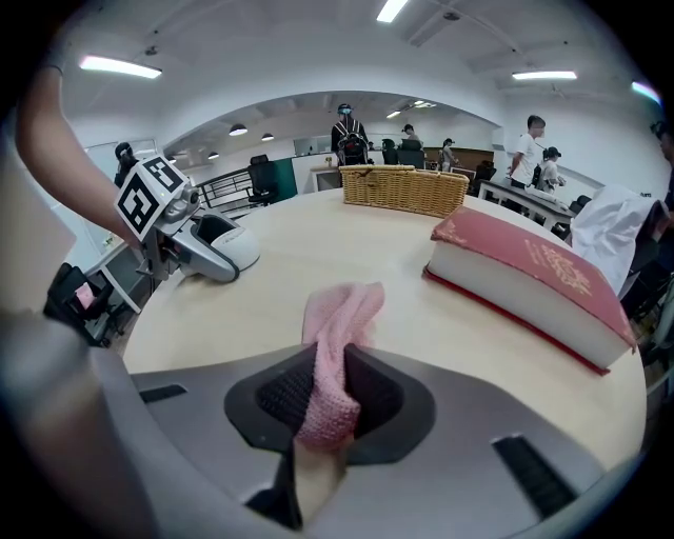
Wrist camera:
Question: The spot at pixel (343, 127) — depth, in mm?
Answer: 1516 millimeters.

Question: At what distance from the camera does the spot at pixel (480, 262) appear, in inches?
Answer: 4.7 inches.

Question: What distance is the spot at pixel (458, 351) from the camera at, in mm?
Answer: 100 millimeters.

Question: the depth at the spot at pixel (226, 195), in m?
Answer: 3.040 meters.

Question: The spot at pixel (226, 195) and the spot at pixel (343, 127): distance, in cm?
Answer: 300.9 centimeters.

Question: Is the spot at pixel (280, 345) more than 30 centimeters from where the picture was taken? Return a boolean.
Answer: False

